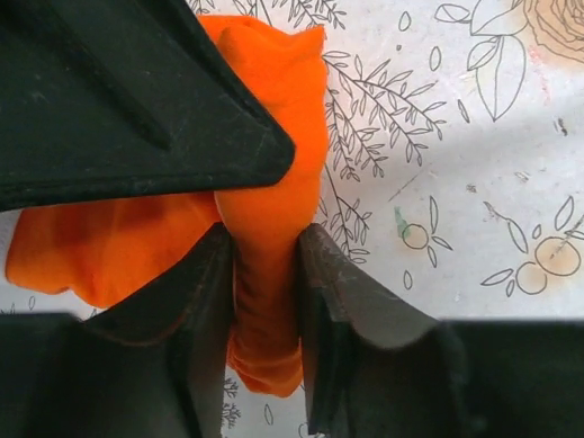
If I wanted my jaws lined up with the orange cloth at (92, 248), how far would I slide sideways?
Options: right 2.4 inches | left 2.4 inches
left 2.4 inches
